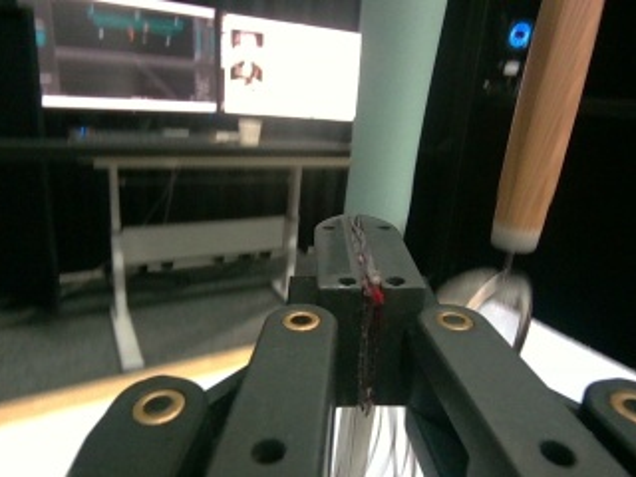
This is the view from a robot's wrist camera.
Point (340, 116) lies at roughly 73 in from the camera.
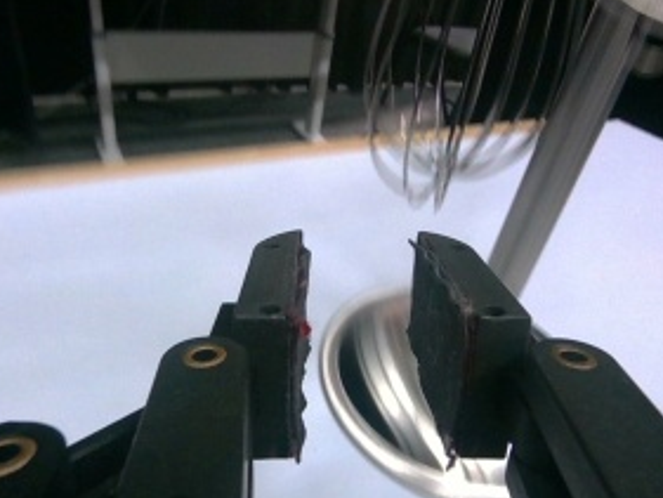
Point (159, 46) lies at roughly 60 in from the camera.
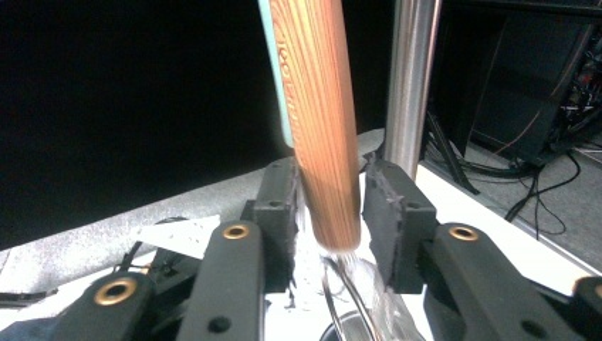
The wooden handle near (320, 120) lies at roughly 4 in from the camera.
